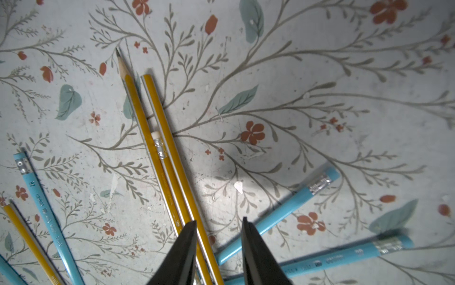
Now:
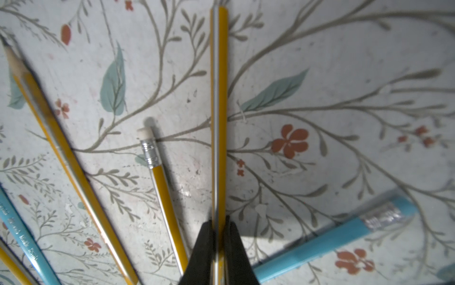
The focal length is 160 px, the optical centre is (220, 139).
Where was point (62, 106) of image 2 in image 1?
[95, 116]
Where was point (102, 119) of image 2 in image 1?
[123, 124]
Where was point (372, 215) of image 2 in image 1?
[314, 182]
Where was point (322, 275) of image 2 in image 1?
[289, 238]
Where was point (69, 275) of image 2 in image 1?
[87, 261]
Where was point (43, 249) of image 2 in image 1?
[67, 238]
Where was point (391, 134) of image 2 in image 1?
[316, 124]
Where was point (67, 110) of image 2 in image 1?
[98, 119]
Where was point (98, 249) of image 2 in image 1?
[113, 233]
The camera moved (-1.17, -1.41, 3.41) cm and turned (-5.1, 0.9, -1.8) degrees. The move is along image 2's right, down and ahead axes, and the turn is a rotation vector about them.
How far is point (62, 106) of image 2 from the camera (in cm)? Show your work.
Match in image 1: (95, 116)
Lens distortion: small
Without the rotation = (95, 116) rotated by (5.1, -0.9, 1.8) degrees = (90, 97)
Shift in x = 90 − 62 = 28 px
Pixels from centre = 90 − 220 = -130 px
Depth = (focal length × move right − pixels from centre × move ahead) / shift = (160 × (-1.17) − (-130) × 3.41) / 28 = (-187.2 − (-443.3)) / 28 = 256.1 / 28 = 9.1 cm
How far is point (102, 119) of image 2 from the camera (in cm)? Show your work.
Match in image 1: (123, 124)
Lens distortion: small
Without the rotation = (123, 124) rotated by (5.1, -0.9, 1.8) degrees = (119, 106)
Shift in x = 119 − 102 = 17 px
Pixels from centre = 119 − 220 = -101 px
Depth = (focal length × move right − pixels from centre × move ahead) / shift = (160 × (-1.17) − (-101) × 3.41) / 17 = (-187.2 − (-344.41)) / 17 = 157.21 / 17 = 9.2 cm
